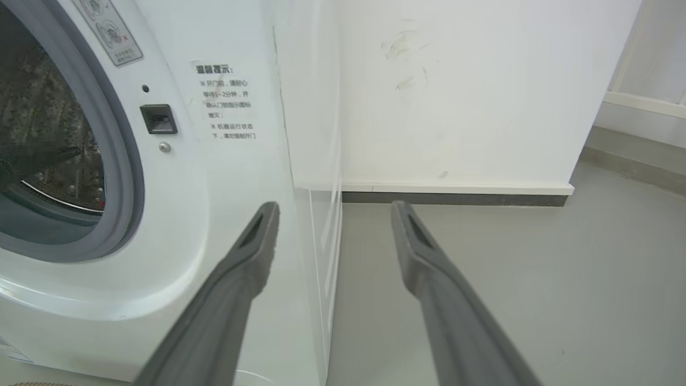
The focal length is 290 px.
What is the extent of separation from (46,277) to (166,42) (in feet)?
1.246

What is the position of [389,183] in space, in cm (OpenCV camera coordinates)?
(14.2, -3.1, 88.7)

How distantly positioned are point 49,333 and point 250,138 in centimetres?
47.9

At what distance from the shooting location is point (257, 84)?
0.555 feet

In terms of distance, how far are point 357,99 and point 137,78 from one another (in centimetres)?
62.2

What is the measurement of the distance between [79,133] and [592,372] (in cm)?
107.9

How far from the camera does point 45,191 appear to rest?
14.82 inches

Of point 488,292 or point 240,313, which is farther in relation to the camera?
point 488,292

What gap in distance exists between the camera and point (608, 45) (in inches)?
25.67

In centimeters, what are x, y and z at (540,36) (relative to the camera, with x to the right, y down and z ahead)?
(44.9, -35.7, 65.1)

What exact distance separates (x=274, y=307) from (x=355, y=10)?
65.4 centimetres

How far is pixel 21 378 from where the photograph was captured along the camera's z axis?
1.552 ft

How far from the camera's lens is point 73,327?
0.358 m

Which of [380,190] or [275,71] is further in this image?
[380,190]

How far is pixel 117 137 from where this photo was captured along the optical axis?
214mm

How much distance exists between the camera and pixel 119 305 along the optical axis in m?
0.335

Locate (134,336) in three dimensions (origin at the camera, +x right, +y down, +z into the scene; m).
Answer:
(-0.271, 0.186, 0.350)

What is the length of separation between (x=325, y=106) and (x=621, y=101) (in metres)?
1.363

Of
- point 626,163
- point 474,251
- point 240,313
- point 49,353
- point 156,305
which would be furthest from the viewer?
point 626,163

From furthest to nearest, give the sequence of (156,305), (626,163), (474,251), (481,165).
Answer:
1. (626,163)
2. (481,165)
3. (474,251)
4. (156,305)

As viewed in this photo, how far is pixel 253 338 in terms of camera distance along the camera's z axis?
0.331 metres

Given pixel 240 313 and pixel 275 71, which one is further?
pixel 275 71

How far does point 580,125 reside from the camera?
75.2 cm
